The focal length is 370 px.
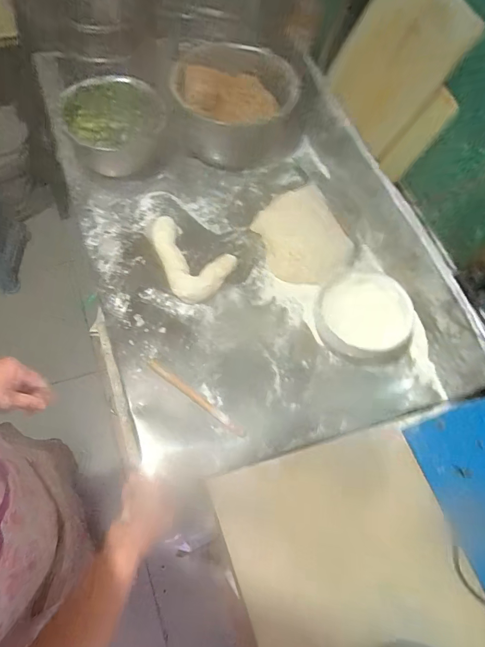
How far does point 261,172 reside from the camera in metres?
0.995

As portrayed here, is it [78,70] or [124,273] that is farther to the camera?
[78,70]

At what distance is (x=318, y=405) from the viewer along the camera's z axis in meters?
0.718

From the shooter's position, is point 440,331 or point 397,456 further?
point 440,331

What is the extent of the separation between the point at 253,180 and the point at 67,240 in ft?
4.197

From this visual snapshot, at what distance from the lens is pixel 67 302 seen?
1.742 m

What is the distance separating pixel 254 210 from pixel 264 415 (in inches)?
19.77

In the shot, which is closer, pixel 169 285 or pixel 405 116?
pixel 169 285

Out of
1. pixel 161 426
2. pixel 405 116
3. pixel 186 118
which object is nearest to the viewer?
pixel 161 426

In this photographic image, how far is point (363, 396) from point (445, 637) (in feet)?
1.363

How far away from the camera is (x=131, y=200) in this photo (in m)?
0.899

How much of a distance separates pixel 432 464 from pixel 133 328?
61.4 cm

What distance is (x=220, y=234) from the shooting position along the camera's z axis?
898 mm

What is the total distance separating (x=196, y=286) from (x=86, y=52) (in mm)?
580

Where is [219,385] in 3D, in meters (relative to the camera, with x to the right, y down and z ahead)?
(-0.051, 0.131, 0.699)

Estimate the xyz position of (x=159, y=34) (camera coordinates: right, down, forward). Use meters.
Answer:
(-0.231, -0.703, 1.096)

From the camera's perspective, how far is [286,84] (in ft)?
3.435

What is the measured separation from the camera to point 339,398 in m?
0.738

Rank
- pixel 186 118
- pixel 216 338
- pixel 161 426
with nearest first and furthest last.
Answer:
pixel 161 426, pixel 216 338, pixel 186 118

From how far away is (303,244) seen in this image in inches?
33.44

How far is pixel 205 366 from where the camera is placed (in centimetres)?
71.5

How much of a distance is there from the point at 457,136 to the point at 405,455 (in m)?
0.648

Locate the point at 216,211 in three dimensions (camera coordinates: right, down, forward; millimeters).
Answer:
(-74, -239, 927)
